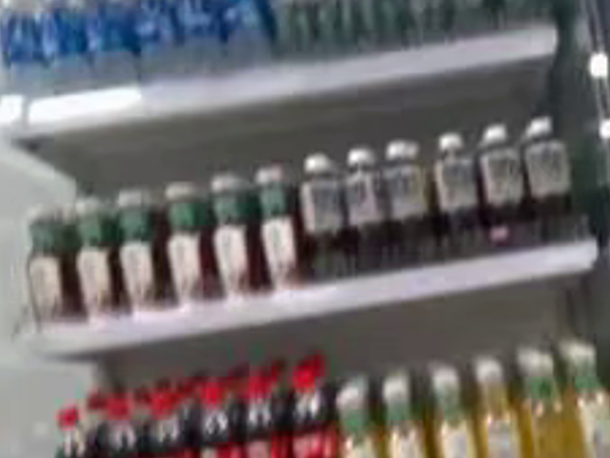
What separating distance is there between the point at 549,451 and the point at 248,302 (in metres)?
0.505

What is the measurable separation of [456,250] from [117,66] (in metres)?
0.593

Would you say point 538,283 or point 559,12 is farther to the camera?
point 538,283

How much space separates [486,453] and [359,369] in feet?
1.244

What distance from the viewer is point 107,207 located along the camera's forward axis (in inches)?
56.52

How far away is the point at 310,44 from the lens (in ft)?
4.745

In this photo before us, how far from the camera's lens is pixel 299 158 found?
1.683 meters

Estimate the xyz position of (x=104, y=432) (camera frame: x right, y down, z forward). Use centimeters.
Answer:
(-29.7, 30.8, 138.4)

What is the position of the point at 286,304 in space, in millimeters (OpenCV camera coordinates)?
(-24, 114, 1351)

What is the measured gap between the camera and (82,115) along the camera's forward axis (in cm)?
143.2

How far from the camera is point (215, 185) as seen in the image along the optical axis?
1.409 meters

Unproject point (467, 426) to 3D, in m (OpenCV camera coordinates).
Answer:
(0.245, 0.297, 1.307)

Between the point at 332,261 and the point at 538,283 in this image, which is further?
the point at 538,283

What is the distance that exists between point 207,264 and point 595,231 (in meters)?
0.587

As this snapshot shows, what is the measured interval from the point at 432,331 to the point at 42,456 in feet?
2.245

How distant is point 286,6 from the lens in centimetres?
143.8

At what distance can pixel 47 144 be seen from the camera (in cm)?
151.6

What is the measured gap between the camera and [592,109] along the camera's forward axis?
1.231 m

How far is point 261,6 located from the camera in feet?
4.758

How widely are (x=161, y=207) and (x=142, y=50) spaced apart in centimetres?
24.3

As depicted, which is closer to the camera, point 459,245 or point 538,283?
point 459,245
